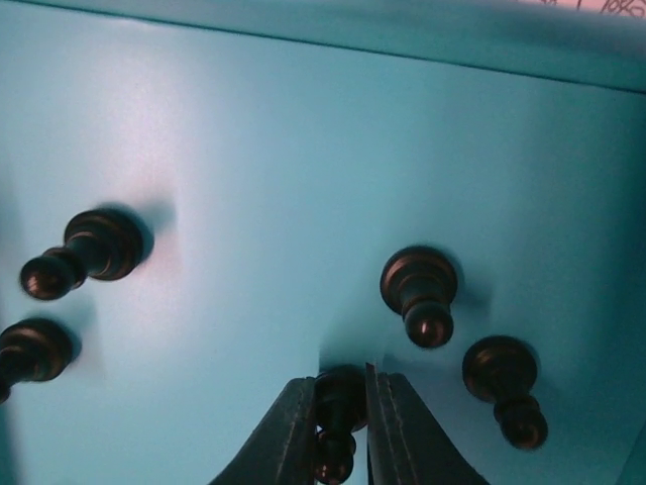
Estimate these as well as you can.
Prompt: How far back from the lens is point 328,226 (centimetres)? No need to be exact.
Response: 9 cm

Prompt: From this vantage point, how far off is point 314,157 (centimetres)? No need to be exact.
Response: 9 cm

Prompt: Along the viewing direction, how far away is point 181,364 (centimetres)? No need to be exact.
Response: 10 cm

Prompt: What distance separates point 205,54 from the camera (centimetres)? No need to be exact.
Response: 8 cm

Prompt: i need the depth for point 103,121
(in centimetres) No need to be exact.
Response: 9 cm

